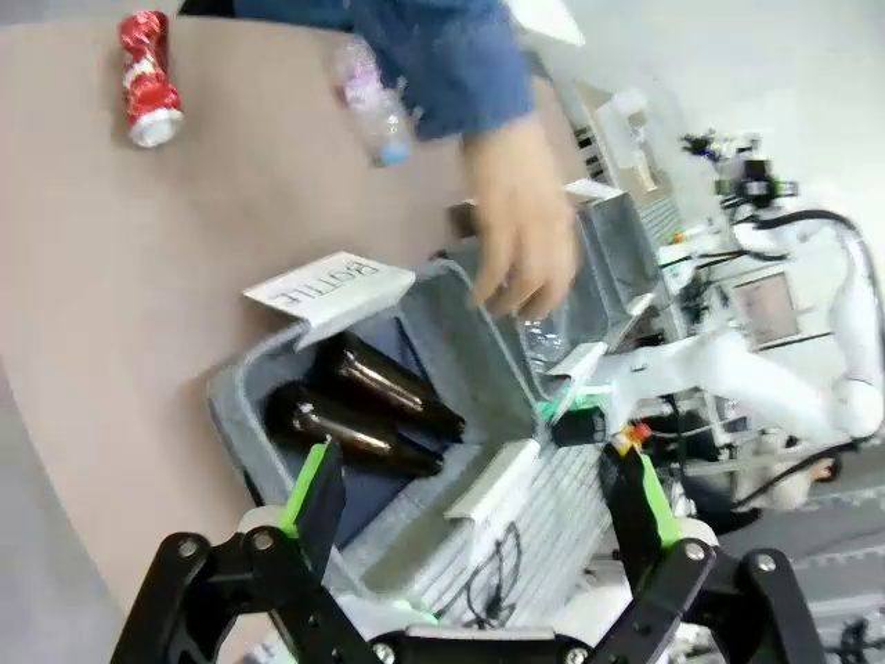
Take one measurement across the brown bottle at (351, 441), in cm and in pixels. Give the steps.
Actual span ≈ 4.3 cm
Endpoints: (345, 457), (363, 413)
Span in the image = √((363 - 345)² + (457 - 413)²) = 48 px
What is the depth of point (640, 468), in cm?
12.3
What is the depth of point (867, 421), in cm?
70.4
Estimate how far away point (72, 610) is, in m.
0.267
